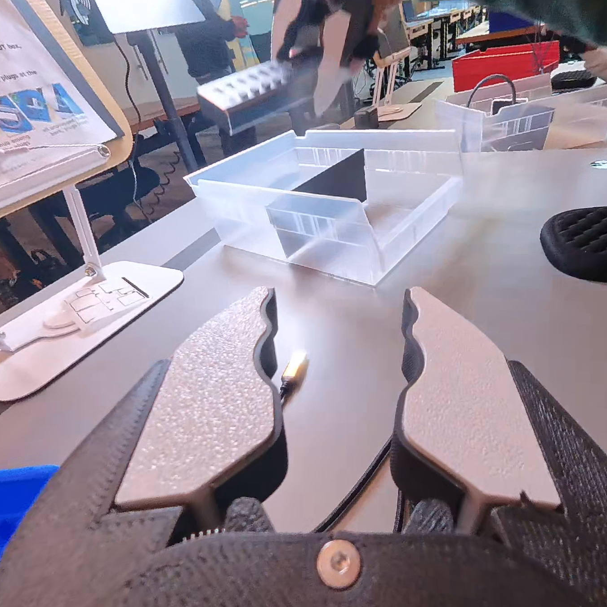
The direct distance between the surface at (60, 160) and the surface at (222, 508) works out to 42.6 centimetres.
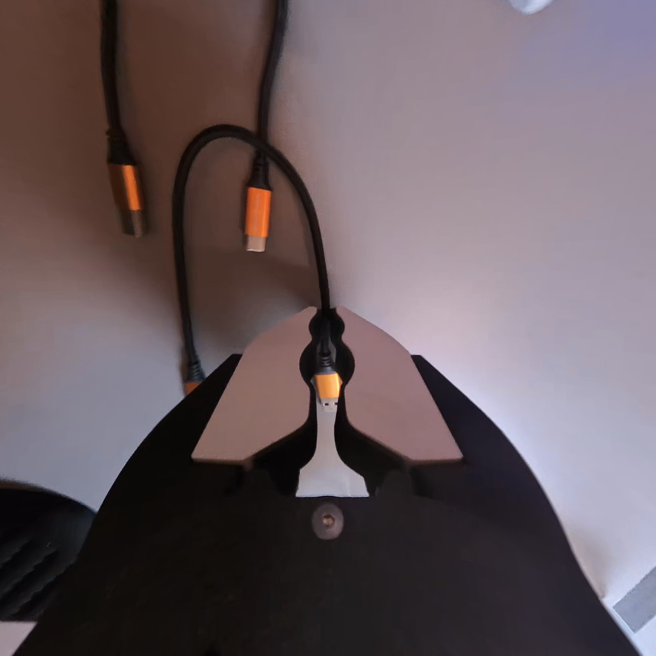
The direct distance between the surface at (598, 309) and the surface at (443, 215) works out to 10.4 centimetres.
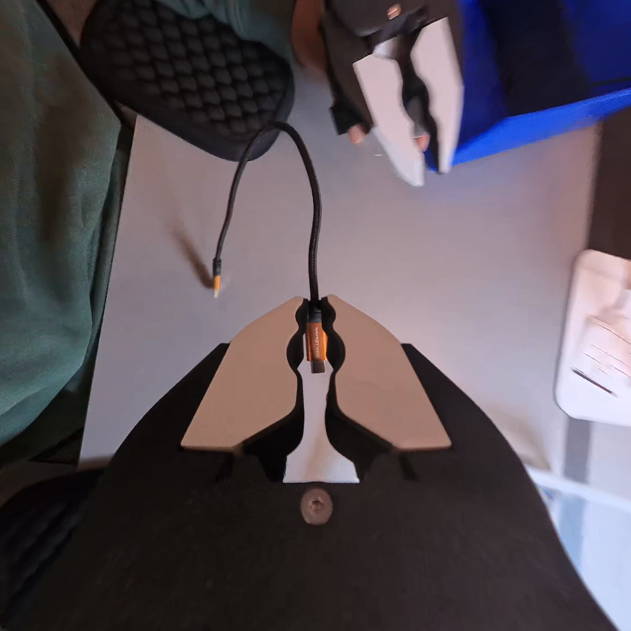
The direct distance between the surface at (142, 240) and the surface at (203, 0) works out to 21.0 centimetres.
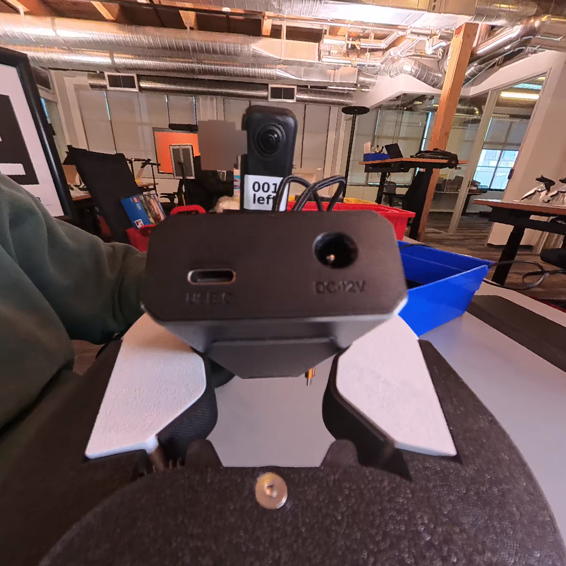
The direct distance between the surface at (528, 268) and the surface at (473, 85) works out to 359.2 centimetres.
